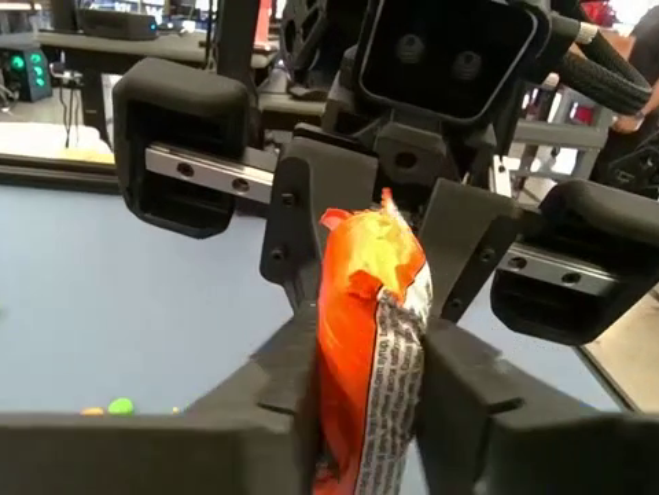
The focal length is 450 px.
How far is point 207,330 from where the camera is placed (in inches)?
14.23

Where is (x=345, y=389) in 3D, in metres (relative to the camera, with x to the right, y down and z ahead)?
(0.003, 0.026, 0.082)

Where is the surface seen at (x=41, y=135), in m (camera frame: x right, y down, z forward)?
(-0.927, -0.361, 1.405)

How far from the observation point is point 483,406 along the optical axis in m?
0.061

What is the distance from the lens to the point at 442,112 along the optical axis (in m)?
0.147

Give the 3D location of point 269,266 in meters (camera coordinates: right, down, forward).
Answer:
(-0.021, 0.007, 0.156)

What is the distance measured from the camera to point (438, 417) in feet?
0.253

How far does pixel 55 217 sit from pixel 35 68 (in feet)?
15.899

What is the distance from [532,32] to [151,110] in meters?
0.117

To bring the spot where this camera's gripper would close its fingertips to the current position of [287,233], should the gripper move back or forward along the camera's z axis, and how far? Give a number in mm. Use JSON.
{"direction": "forward", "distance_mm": 36}

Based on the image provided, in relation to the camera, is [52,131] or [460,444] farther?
[52,131]

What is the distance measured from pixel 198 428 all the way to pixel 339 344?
0.159 feet

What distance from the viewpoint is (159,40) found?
97.4 cm

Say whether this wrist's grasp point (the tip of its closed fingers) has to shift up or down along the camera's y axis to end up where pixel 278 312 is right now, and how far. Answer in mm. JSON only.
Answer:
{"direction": "down", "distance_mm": 38}

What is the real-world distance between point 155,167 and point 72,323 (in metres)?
0.259

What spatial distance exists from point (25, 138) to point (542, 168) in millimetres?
2927

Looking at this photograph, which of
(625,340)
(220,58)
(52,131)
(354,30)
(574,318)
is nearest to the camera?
(574,318)

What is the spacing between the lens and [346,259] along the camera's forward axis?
0.275 feet

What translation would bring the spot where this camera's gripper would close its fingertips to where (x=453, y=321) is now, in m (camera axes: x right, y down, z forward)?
(0.035, 0.005, 0.044)

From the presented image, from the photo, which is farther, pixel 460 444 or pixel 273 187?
pixel 273 187

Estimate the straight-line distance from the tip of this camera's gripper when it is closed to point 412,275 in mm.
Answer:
30

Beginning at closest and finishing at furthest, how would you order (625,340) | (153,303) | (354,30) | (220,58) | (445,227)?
(445,227) < (354,30) < (153,303) < (220,58) < (625,340)

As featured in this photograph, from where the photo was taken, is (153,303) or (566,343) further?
(153,303)

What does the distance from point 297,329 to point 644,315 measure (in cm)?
258.8

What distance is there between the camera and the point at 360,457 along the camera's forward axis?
0.086 m

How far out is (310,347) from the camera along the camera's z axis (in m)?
0.080

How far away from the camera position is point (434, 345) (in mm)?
80
